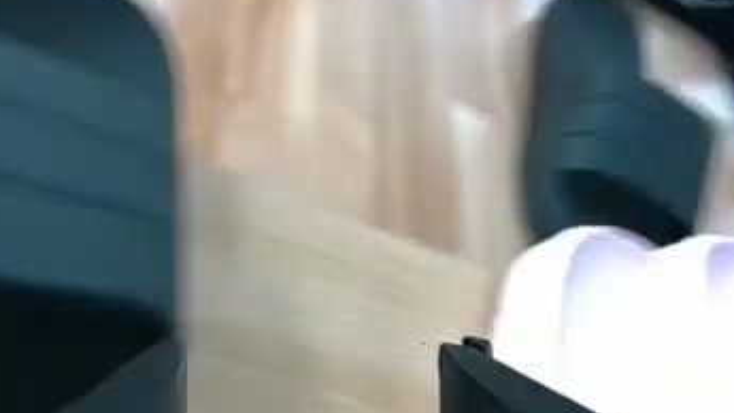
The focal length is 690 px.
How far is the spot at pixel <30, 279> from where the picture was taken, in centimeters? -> 10.6
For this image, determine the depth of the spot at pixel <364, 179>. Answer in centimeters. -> 33.0
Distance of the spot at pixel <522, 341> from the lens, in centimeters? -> 25.4
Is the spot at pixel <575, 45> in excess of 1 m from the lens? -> no
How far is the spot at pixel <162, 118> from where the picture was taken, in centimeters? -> 15.9
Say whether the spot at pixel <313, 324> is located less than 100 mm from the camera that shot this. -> no
